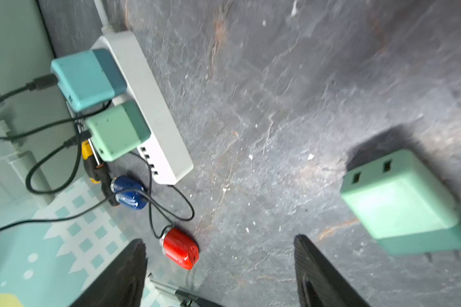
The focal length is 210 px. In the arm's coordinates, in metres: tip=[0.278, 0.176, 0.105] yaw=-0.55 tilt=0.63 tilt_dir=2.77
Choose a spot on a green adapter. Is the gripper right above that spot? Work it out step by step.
Green adapter: at (408, 211)
Where the gripper would land: (292, 148)
Gap right in the image ≈ 0.071 m
Gap up in the image ≈ 0.003 m
Image right, in the arm's axes = (cos(yaw), sin(yaw)) = (cos(-0.55), sin(-0.55)) = (0.853, -0.523)
Image up, in the arm's axes = (-sin(yaw), cos(yaw)) = (0.523, 0.853)
Move = gap right × image right + gap up × image up = 0.071 × (0.853, -0.523) + 0.003 × (0.523, 0.853) = (0.062, -0.035) m
Target = tip + move = (0.278, 0.176) + (0.062, -0.035) = (0.340, 0.141) m
Distance to move = √(0.062² + (-0.035)²) = 0.071 m
Lined up (within 0.02 m)? 0.071 ≥ 0.02, so no
